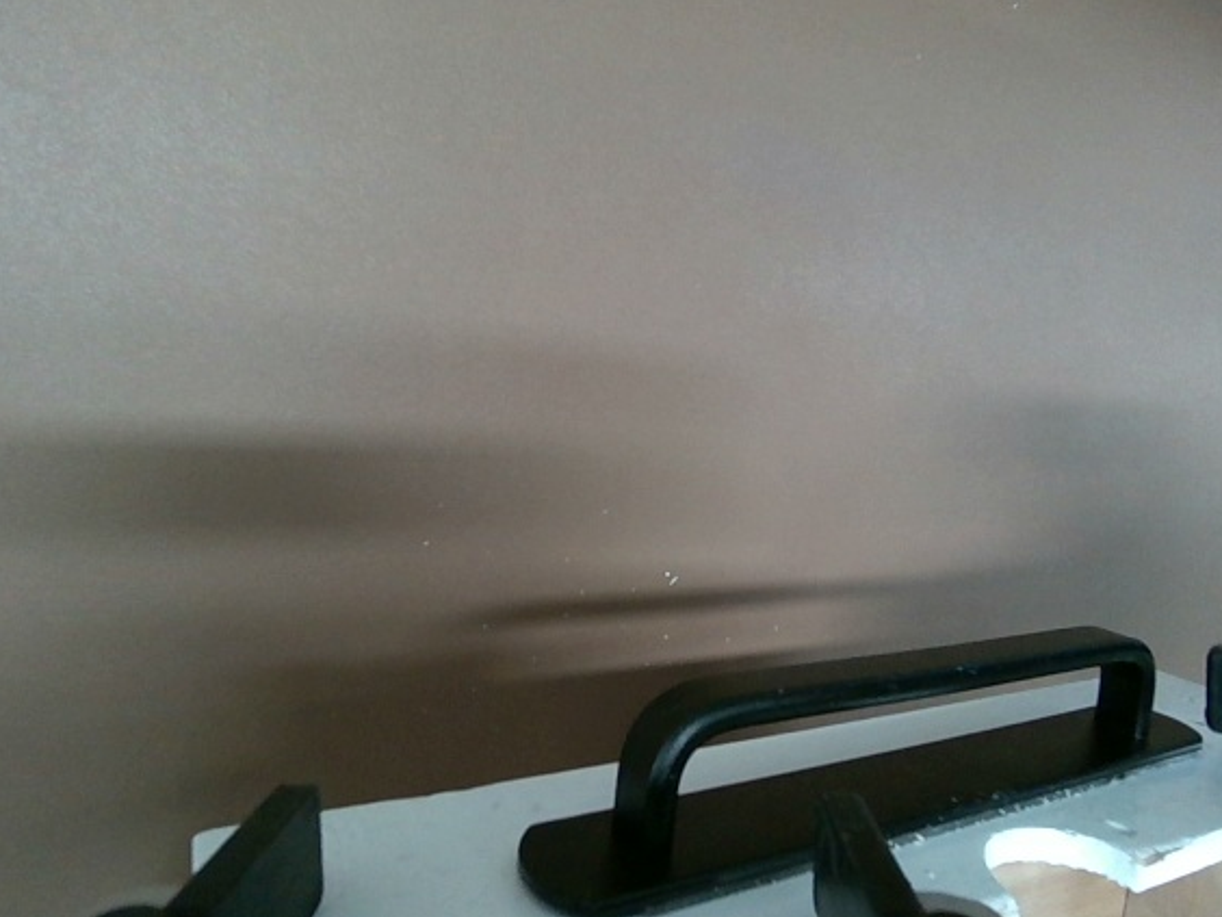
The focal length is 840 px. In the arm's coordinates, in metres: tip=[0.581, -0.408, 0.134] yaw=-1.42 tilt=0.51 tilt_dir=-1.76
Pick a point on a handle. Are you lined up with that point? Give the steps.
Handle: pixel (696, 709)
Spot straight below the gripper: (399, 587)
Error right in the image ~ 0.023 m
Error up in the image ~ 0.020 m, ignoring height (the point only appears below the landing spot because of the viewpoint)
Image right, in the arm's axes = (cos(yaw), sin(yaw)) = (cos(-1.42), sin(-1.42)) = (0.150, -0.989)
Image up, in the arm's axes = (-sin(yaw), cos(yaw)) = (0.989, 0.150)
Move = error right * image right + error up * image up = 0.023 * (0.150, -0.989) + 0.020 * (0.989, 0.150) = (0.023, -0.020) m
Target = tip + move = (0.581, -0.408) + (0.023, -0.020) = (0.604, -0.428) m
Distance to move = sqrt(0.023**2 + (-0.020)**2) = 0.030 m
Lined up (within 0.02 m)? 0.030 >= 0.02, so no
